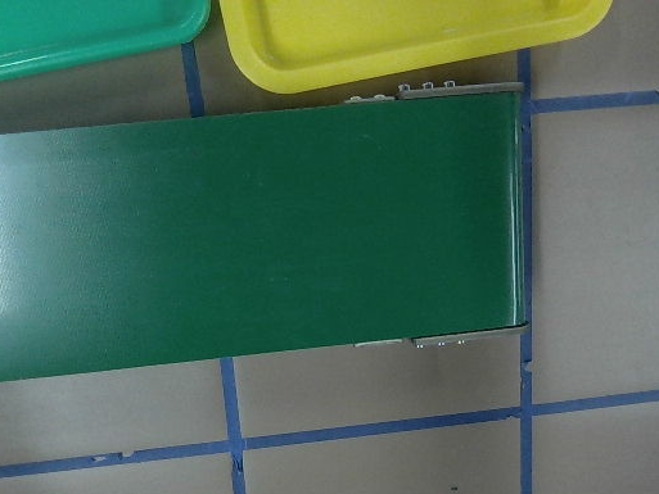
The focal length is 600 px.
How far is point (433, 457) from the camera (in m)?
0.492
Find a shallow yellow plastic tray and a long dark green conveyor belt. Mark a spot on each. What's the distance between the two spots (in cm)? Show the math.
Shallow yellow plastic tray: at (293, 45), depth ≈ 41.3 cm
Long dark green conveyor belt: at (181, 240), depth ≈ 36.9 cm
Gap across the image ≈ 15.5 cm
Depth gap = 41.3 - 36.9 = 4.4 cm
Total distance = √(gap across the image² + depth gap²) = √(15.5² + 4.4²) = 16.1 cm
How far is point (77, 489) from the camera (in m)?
0.470
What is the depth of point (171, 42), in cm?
38.6
